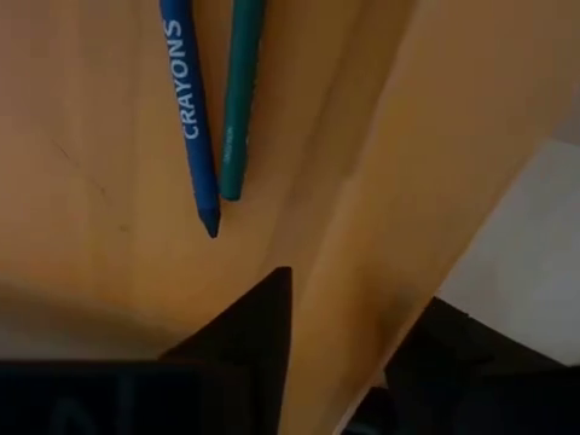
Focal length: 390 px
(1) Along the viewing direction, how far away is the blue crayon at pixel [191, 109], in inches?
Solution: 4.3
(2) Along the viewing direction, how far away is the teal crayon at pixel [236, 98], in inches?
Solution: 4.3
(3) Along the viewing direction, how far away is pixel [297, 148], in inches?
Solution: 4.7
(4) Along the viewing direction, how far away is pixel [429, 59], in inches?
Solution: 4.0
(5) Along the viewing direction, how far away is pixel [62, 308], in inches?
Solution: 6.9
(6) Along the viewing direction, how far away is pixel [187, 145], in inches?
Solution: 4.6
